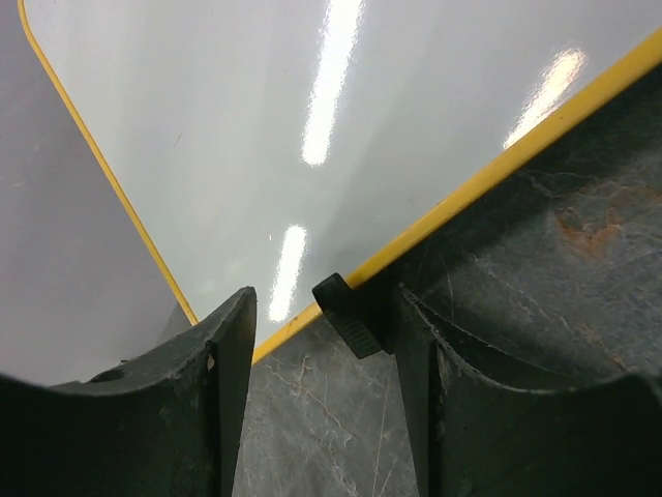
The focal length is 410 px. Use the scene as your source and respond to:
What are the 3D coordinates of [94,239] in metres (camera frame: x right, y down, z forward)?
(-0.242, -0.010, 0.413)

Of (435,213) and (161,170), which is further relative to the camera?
(161,170)

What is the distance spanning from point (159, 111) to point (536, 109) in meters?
0.164

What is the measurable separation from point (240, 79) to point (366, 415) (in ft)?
0.469

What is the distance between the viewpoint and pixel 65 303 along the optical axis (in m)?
0.446

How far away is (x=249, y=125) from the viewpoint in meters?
0.163

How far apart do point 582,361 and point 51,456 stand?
0.115m

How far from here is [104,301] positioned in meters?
0.461

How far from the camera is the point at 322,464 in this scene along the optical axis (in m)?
0.173

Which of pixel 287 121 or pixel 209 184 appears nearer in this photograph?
pixel 287 121

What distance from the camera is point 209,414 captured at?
9.3cm

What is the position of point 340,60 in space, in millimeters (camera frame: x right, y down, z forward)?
(4, -63, 134)

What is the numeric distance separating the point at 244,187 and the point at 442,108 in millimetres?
88

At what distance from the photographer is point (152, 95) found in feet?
0.636

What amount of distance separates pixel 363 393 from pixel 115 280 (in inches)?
14.96

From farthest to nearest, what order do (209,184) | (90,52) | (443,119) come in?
(90,52) > (209,184) > (443,119)

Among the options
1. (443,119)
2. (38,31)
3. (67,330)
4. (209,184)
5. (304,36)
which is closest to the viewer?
(443,119)

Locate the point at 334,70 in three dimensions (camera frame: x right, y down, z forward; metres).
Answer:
(0.002, -0.060, 0.136)

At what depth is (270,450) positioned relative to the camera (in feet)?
0.677

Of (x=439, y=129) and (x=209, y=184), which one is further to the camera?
(x=209, y=184)

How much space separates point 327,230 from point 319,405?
0.086 metres

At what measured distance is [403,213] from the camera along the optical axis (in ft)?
0.428

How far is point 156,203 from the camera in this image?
209mm
